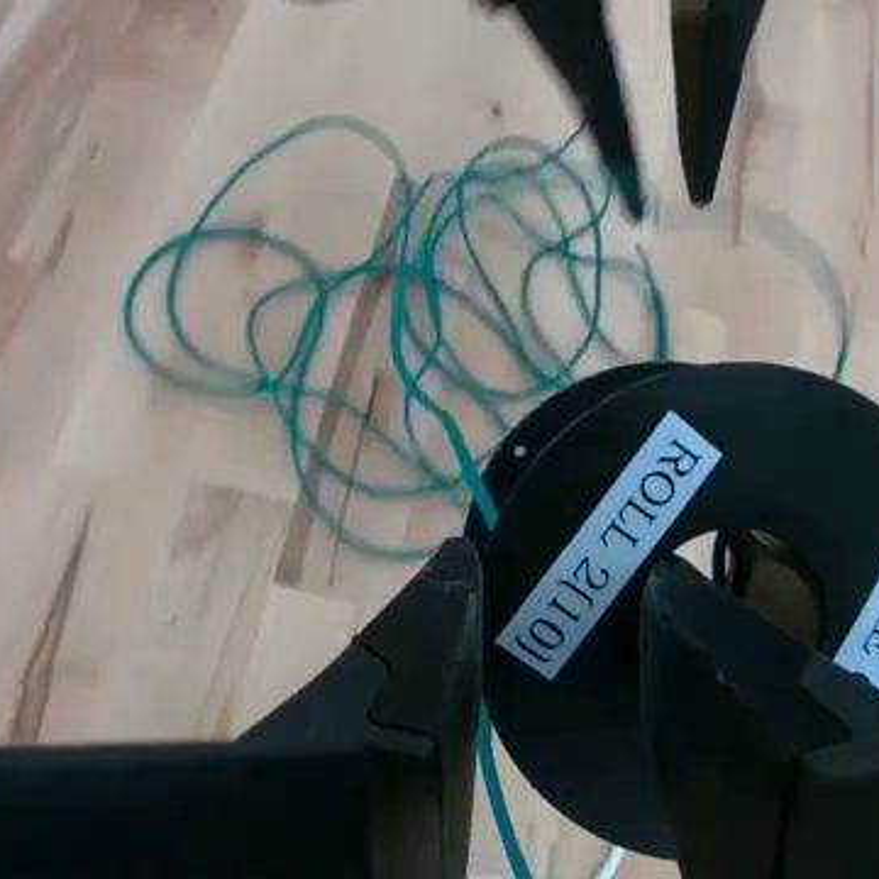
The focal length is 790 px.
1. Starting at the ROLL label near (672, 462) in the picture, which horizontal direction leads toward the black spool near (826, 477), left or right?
right
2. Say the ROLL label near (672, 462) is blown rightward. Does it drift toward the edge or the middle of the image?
the edge
